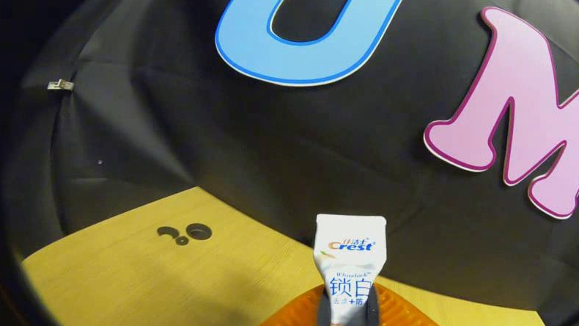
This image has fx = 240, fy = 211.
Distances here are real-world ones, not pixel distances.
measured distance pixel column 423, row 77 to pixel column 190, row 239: 49.9 centimetres
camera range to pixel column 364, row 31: 27.9 centimetres
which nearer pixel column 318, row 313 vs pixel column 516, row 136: pixel column 318, row 313
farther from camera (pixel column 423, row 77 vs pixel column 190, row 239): pixel column 190, row 239
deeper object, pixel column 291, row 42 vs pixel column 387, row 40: pixel column 291, row 42
